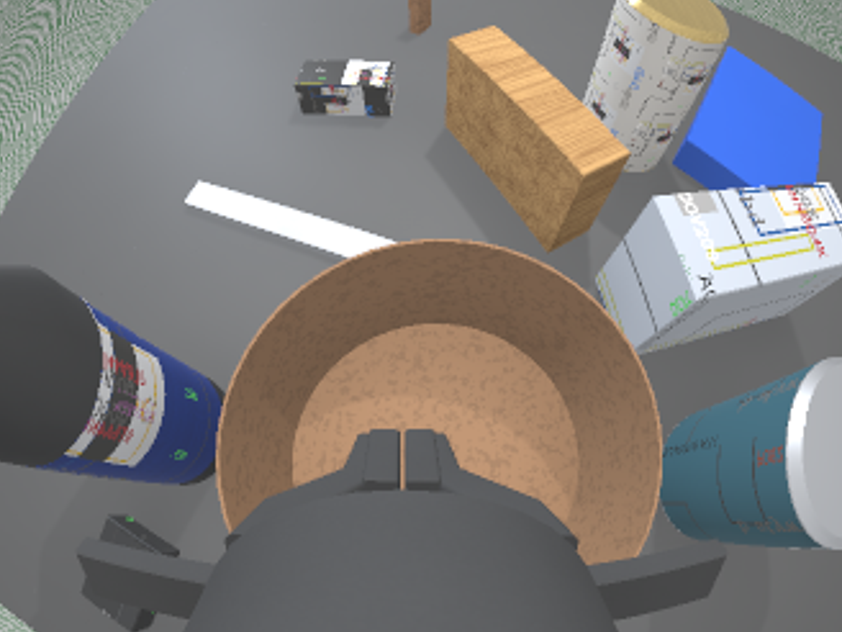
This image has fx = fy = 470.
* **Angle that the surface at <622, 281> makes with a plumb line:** 0°
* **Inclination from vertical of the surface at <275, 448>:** 8°
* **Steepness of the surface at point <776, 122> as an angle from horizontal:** 0°
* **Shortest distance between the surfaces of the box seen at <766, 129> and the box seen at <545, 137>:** 9.9 cm
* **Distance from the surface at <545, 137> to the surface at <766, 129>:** 23.0 cm
